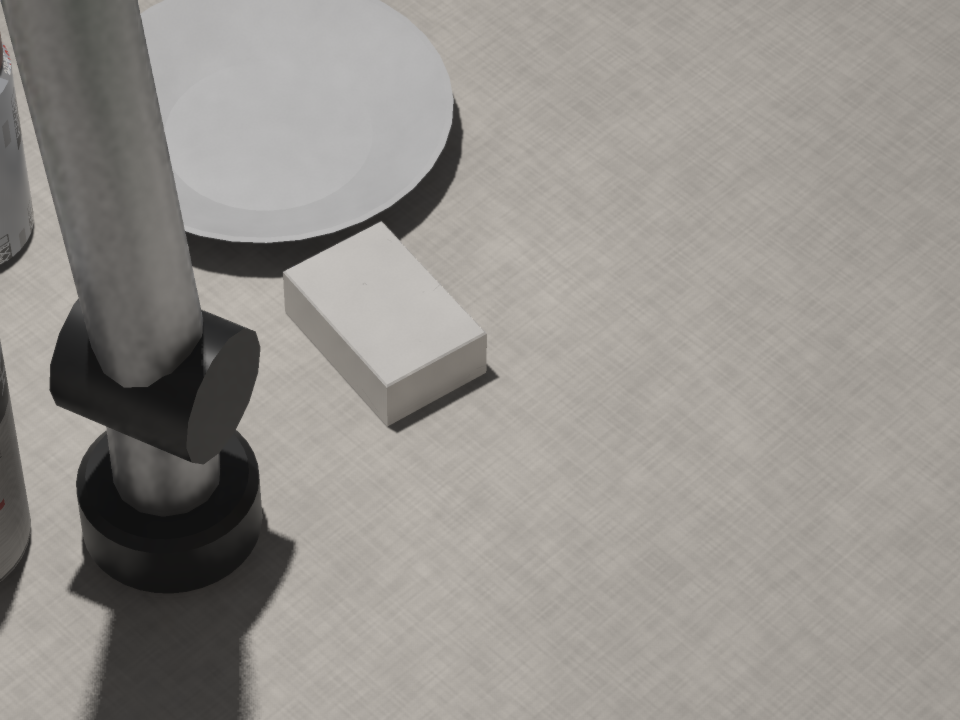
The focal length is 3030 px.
Query: how far away is the box at x=385, y=323 from the plate at x=294, y=112
In centimeters, please. Tell me briefly.
Result: roughly 15 cm
Query: what is distance of the point at x=211, y=515 to the camera
In centimeters, please. Answer in a sentence.
Result: The camera is 120 cm from the point at x=211, y=515.
Query: How much further away from here is the box at x=385, y=323 than the point at x=42, y=107? In centimeters, please. Answer in a sentence.
Result: I'd say 27 cm.
Query: What distance separates the point at x=609, y=345 from the camera? In centimeters, please. Answer in a sentence.
Result: I'd estimate 130 cm.
Query: If you measured from the camera, would the point at x=143, y=4 or the point at x=305, y=671 be closer? Answer in a sentence.
Result: It looks like the point at x=305, y=671 is nearer.
Query: Is the plate at x=294, y=112 more in the foreground than the point at x=823, y=690?
Result: nope
Query: For this image, is the point at x=373, y=133 less than 330 cm away from the camera?
Result: yep
